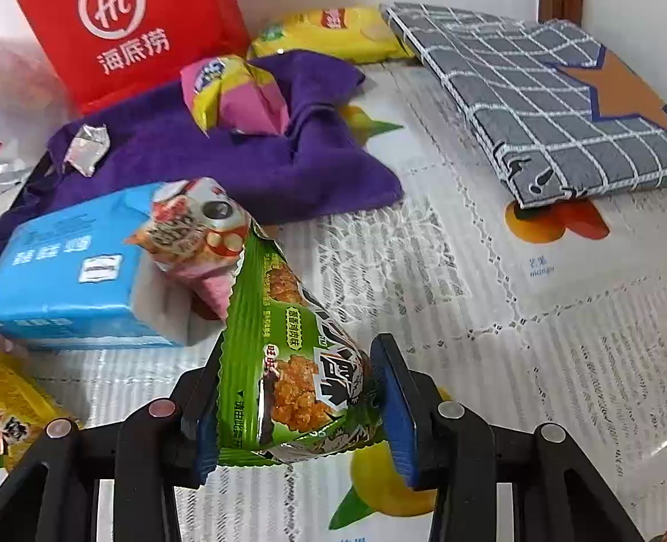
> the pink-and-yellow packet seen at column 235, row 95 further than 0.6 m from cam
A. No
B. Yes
A.
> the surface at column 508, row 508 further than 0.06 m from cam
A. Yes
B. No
A.
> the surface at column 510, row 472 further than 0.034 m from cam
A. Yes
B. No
A.
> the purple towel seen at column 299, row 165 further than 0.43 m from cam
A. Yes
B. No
B.
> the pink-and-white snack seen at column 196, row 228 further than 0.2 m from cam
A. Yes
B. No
B.
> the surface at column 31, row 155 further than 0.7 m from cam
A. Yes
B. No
B.
